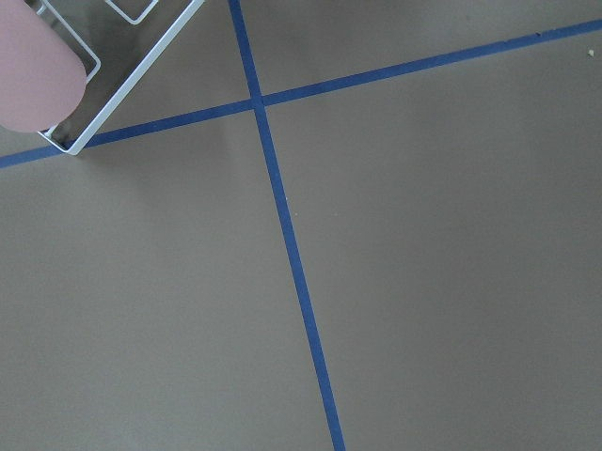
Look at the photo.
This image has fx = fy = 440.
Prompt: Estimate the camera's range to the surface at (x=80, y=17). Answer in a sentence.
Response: Measured from the camera, the surface at (x=80, y=17) is 39.3 cm away.

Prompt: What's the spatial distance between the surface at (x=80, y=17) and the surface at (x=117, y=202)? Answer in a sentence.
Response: The estimated distance from the surface at (x=117, y=202) to the surface at (x=80, y=17) is 17.1 cm.

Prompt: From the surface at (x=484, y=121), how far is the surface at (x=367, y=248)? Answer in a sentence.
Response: A straight line from the surface at (x=484, y=121) to the surface at (x=367, y=248) would be 15.9 cm long.

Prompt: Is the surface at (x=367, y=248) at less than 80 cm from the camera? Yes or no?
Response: yes

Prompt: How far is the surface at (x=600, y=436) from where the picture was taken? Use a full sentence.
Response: The distance between the camera and the surface at (x=600, y=436) comes out to 39.5 cm.

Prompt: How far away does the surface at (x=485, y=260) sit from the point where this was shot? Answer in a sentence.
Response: The range from the camera to the surface at (x=485, y=260) is 39.7 cm.

